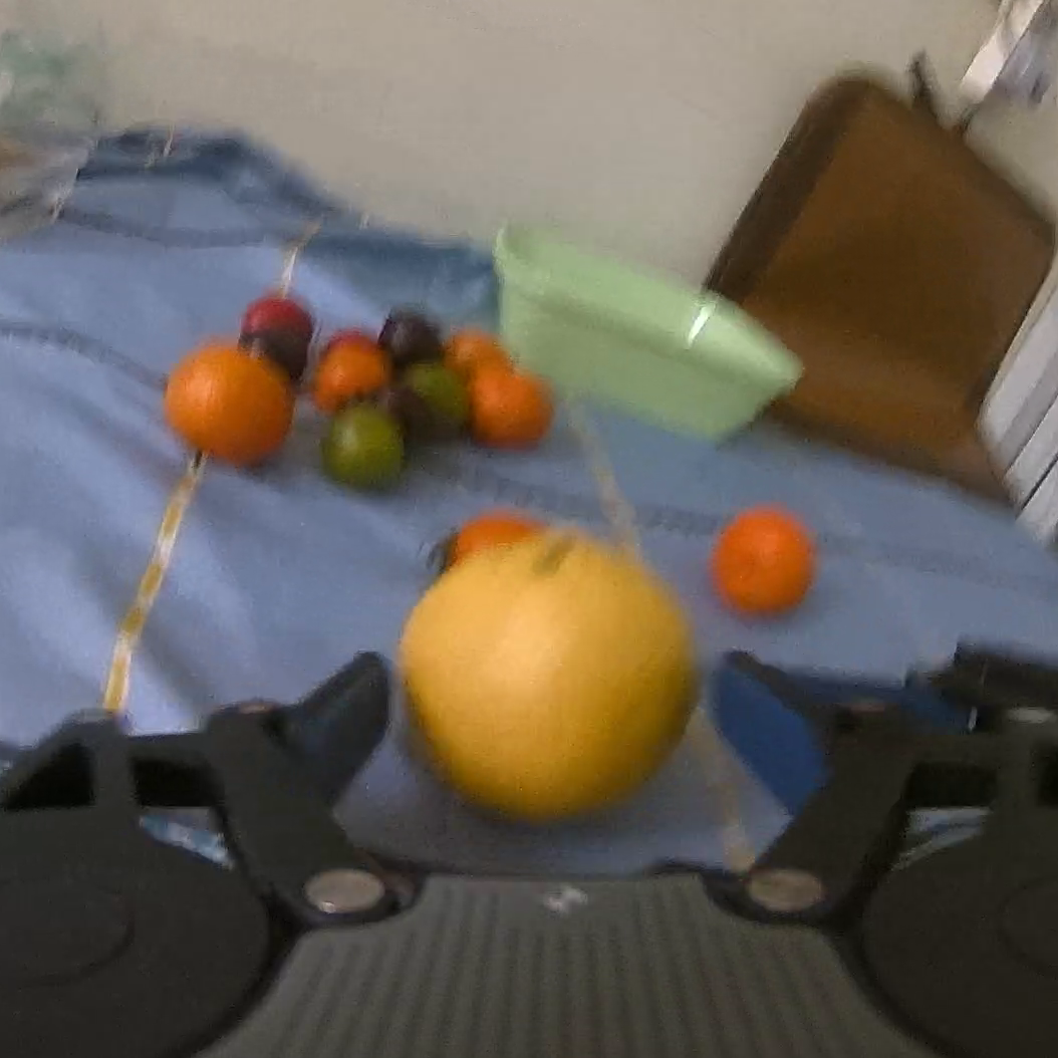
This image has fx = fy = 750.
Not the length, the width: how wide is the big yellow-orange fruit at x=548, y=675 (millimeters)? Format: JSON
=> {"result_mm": 55}
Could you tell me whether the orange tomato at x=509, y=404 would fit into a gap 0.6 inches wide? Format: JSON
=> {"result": false}
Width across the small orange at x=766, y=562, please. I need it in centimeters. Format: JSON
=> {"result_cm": 4}
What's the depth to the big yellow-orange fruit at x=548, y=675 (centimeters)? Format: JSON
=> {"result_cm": 13}
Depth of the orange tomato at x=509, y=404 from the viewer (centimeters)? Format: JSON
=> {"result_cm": 29}
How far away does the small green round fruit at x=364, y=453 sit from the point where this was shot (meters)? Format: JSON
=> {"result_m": 0.23}
